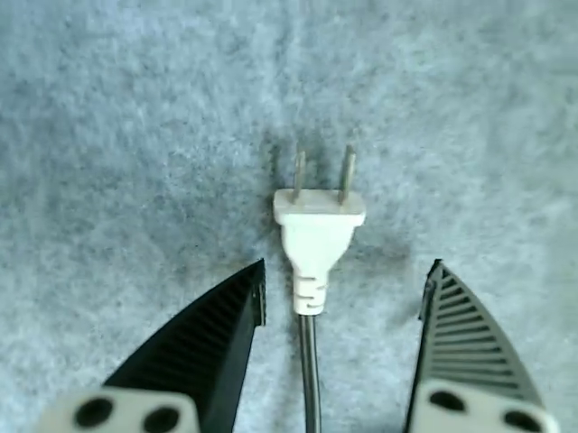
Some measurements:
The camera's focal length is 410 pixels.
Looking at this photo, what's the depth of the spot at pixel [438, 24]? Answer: about 9.7 cm
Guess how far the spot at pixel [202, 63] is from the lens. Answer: about 9.7 cm
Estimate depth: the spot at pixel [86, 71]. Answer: about 9.6 cm
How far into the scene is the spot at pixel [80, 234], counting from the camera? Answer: about 11.1 cm
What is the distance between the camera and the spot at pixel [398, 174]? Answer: about 11.1 cm
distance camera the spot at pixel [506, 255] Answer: about 12.4 cm
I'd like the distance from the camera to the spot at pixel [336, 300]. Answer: about 12.5 cm
